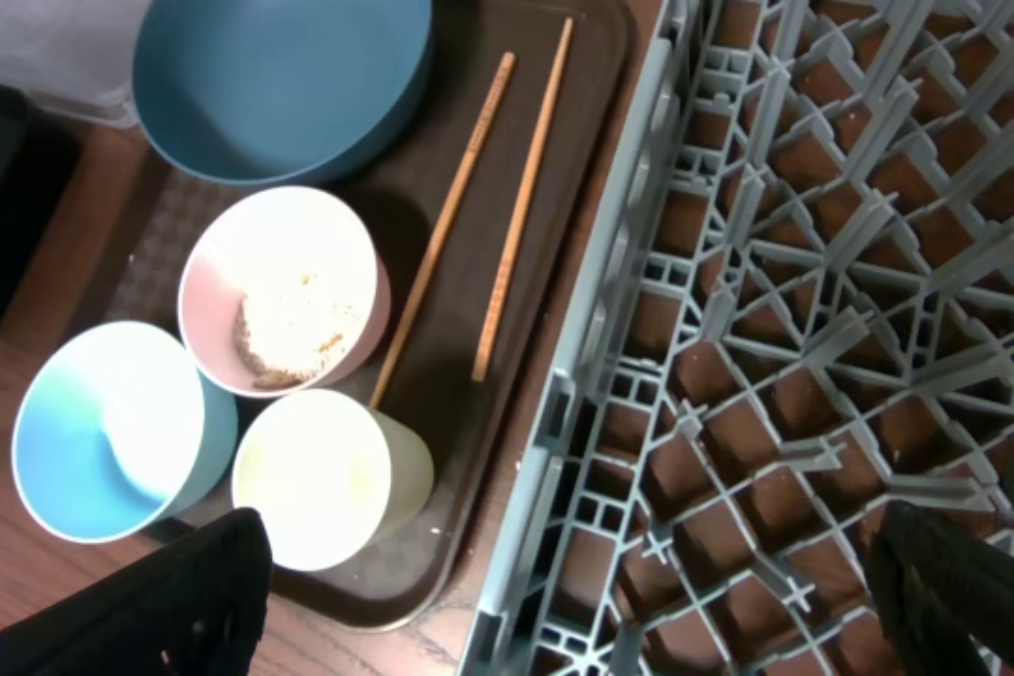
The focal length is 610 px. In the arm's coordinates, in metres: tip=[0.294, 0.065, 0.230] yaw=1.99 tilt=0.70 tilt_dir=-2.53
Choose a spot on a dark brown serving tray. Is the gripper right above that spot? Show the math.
Dark brown serving tray: at (584, 113)
Where the gripper would land: (631, 515)
Gap right in the image: about -0.025 m
Gap up in the image: about 0.239 m
Image right, in the arm's axes = (cos(yaw), sin(yaw)) = (cos(1.99), sin(1.99)) = (-0.407, 0.913)
Image up, in the arm's axes = (-sin(yaw), cos(yaw)) = (-0.913, -0.407)
Move = gap right * image right + gap up * image up = -0.025 * (-0.407, 0.913) + 0.239 * (-0.913, -0.407) = (-0.208, -0.120) m
New position = tip + move = (0.294, 0.065) + (-0.208, -0.120) = (0.086, -0.055) m
Length of the move = sqrt((-0.208)^2 + (-0.120)^2) = 0.240 m
Lined up (within 0.02 m)? 0.240 >= 0.02, so no
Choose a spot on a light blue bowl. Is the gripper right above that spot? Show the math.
Light blue bowl: at (106, 432)
Where the gripper would land: (631, 515)
Gap right in the image: about -0.326 m
Gap up in the image: about 0.043 m
Image right, in the arm's axes = (cos(yaw), sin(yaw)) = (cos(1.99), sin(1.99)) = (-0.407, 0.913)
Image up, in the arm's axes = (-sin(yaw), cos(yaw)) = (-0.913, -0.407)
Move = gap right * image right + gap up * image up = -0.326 * (-0.407, 0.913) + 0.043 * (-0.913, -0.407) = (0.093, -0.315) m
New position = tip + move = (0.294, 0.065) + (0.093, -0.315) = (0.387, -0.250) m
Length of the move = sqrt(0.093^2 + (-0.315)^2) = 0.328 m
Lined up (within 0.02 m)? 0.328 >= 0.02, so no
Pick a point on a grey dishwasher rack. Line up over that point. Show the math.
Grey dishwasher rack: at (866, 282)
Where the gripper would land: (631, 515)
Gap right in the image: about 0.126 m
Gap up in the image: about 0.120 m
Image right, in the arm's axes = (cos(yaw), sin(yaw)) = (cos(1.99), sin(1.99)) = (-0.407, 0.913)
Image up, in the arm's axes = (-sin(yaw), cos(yaw)) = (-0.913, -0.407)
Move = gap right * image right + gap up * image up = 0.126 * (-0.407, 0.913) + 0.120 * (-0.913, -0.407) = (-0.161, 0.066) m
New position = tip + move = (0.294, 0.065) + (-0.161, 0.066) = (0.133, 0.131) m
Length of the move = sqrt((-0.161)^2 + 0.066^2) = 0.174 m
Lined up before moving (within 0.02 m)? 0.174 >= 0.02, so no
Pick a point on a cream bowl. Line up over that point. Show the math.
Cream bowl: at (286, 282)
Where the gripper would land: (631, 515)
Gap right in the image: about -0.208 m
Gap up in the image: about 0.133 m
Image right, in the arm's axes = (cos(yaw), sin(yaw)) = (cos(1.99), sin(1.99)) = (-0.407, 0.913)
Image up, in the arm's axes = (-sin(yaw), cos(yaw)) = (-0.913, -0.407)
Move = gap right * image right + gap up * image up = -0.208 * (-0.407, 0.913) + 0.133 * (-0.913, -0.407) = (-0.037, -0.244) m
New position = tip + move = (0.294, 0.065) + (-0.037, -0.244) = (0.257, -0.179) m
Length of the move = sqrt((-0.037)^2 + (-0.244)^2) = 0.247 m
Lined up before moving (within 0.02 m)? 0.247 >= 0.02, so no
